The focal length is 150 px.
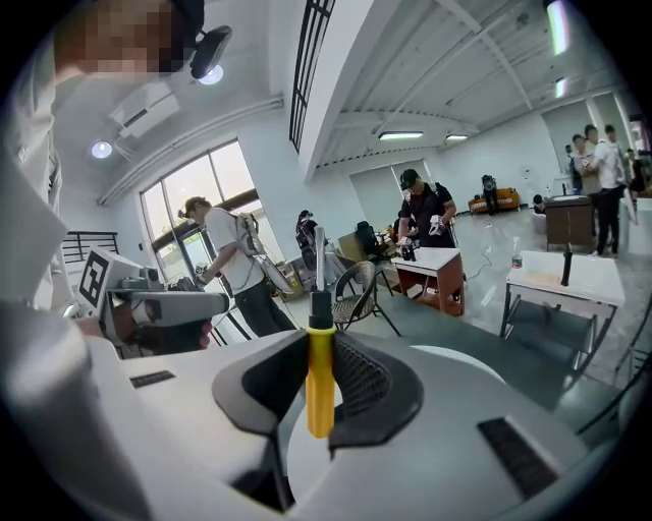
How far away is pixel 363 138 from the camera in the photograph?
9.295 feet

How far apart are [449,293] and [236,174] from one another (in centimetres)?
505.8

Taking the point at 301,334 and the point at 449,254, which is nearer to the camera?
the point at 301,334

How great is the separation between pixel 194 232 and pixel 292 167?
3.23 meters

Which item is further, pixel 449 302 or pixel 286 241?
pixel 286 241

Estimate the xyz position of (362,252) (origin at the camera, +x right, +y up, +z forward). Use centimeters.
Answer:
(109.2, 10.0, 425.7)

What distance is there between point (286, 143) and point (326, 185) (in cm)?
160.1

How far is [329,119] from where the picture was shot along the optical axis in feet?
5.23

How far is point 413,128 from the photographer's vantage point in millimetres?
2629

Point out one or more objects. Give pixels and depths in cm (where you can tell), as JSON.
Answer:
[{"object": "screwdriver", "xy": [321, 380], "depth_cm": 9.3}, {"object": "metal shaft", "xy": [320, 255]}]

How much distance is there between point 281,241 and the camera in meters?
3.88

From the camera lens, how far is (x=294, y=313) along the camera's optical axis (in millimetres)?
2542

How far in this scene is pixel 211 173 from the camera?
134.75 inches

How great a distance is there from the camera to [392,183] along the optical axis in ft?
14.48

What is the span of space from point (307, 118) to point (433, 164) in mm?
5020

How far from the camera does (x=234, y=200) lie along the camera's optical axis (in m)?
3.71

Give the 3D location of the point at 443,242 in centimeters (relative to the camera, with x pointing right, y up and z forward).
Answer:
(131.9, 15.1, 143.4)

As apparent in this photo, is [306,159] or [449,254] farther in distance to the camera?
[306,159]
